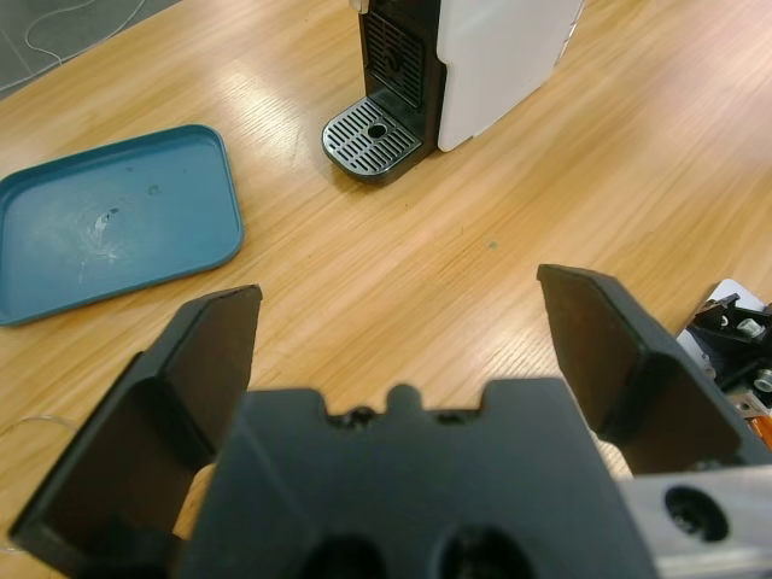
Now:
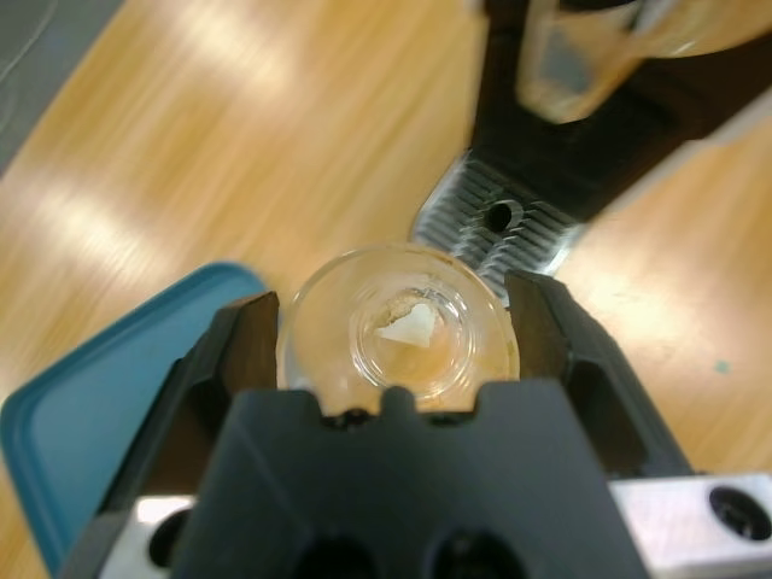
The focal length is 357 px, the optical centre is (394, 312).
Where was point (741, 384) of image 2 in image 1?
[502, 256]
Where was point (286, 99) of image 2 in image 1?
[277, 62]
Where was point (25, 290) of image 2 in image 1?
[55, 122]
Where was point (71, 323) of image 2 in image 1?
[79, 146]
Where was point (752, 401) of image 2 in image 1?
[508, 266]
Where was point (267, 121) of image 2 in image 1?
[261, 69]
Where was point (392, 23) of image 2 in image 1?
[351, 43]
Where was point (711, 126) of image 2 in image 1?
[436, 40]
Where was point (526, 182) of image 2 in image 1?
[395, 116]
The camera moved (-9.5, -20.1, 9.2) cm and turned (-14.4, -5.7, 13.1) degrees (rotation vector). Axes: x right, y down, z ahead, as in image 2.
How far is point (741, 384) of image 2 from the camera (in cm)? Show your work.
Match in image 1: (502, 256)
Lens distortion: small
With the camera's turn undone = (502, 256) rotated by (14.4, 5.7, -13.1) degrees = (525, 124)
Shift in y = 124 - 384 = -260 px
Pixels from centre = 124 - 312 = -188 px
Depth = (focal length * move down - pixels from centre * move ahead) / shift = (357 * (-20.1) - (-188) * 9.2) / (-260) = (-7175.7 - (-1729.6)) / (-260) = -5446.1 / (-260) = 20.9 cm
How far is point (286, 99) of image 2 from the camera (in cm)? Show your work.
Match in image 1: (277, 62)
Lens distortion: small
With the camera's turn undone = (277, 62) rotated by (14.4, 5.7, -13.1) degrees = (218, -48)
Shift in y = -48 - 99 = -147 px
Pixels from centre = -48 - 312 = -360 px
Depth = (focal length * move down - pixels from centre * move ahead) / shift = (357 * (-20.1) - (-360) * 9.2) / (-147) = (-7175.7 - (-3312)) / (-147) = -3863.7 / (-147) = 26.3 cm
